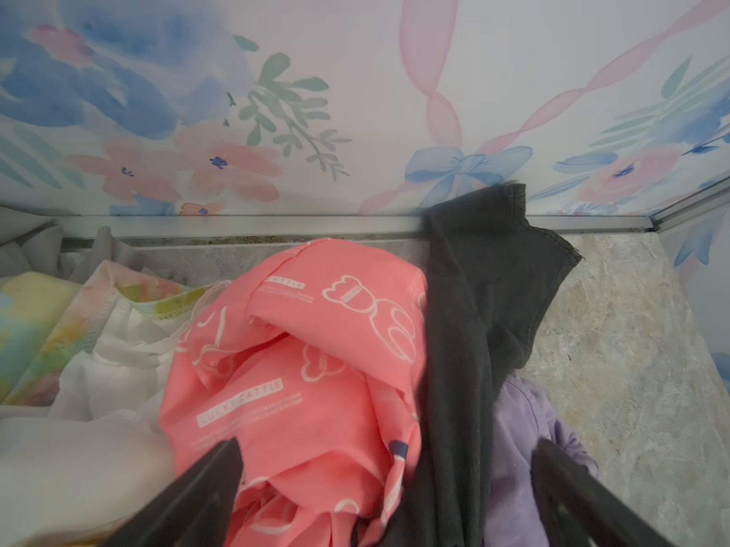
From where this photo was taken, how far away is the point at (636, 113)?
~11.5 in
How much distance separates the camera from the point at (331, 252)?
~7.9 in
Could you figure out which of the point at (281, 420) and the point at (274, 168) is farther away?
The point at (274, 168)
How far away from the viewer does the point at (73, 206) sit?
~10.9 in
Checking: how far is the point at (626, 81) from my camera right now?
~9.9 in
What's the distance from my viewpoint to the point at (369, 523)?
~5.6 in
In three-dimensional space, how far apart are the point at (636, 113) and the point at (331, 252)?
~13.2 in
